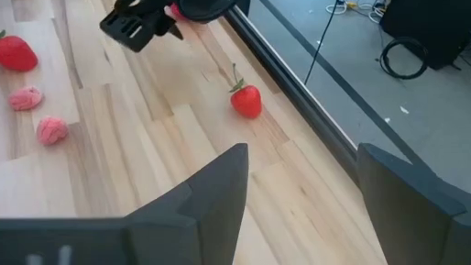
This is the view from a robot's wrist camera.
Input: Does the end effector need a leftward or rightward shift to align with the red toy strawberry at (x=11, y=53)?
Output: For alignment with the red toy strawberry at (x=11, y=53), the direction of travel is left.
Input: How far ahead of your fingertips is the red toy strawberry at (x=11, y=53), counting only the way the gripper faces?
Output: Depth-wise, along the approach, the red toy strawberry at (x=11, y=53) lies in front of the fingers by 9.7 inches.
